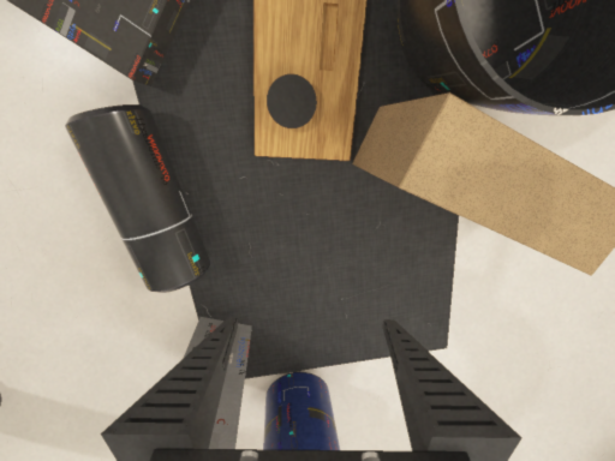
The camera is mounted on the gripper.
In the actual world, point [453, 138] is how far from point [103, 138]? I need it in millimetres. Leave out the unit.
206
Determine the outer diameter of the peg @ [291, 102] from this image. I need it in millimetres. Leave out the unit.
37
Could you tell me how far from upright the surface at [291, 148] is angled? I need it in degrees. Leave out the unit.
90
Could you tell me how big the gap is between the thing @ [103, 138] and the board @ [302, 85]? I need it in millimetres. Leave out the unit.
63
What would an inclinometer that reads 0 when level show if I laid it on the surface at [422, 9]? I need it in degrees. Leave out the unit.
83
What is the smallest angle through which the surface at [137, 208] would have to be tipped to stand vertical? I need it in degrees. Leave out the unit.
80
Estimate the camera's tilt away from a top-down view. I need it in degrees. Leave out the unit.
20
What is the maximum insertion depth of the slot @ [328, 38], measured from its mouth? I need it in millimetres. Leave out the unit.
5
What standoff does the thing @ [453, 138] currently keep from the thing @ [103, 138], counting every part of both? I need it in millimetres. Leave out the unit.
140
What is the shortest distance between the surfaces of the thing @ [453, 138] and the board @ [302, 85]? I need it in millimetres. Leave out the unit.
5
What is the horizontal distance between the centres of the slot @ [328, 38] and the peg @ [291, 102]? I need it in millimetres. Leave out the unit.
53
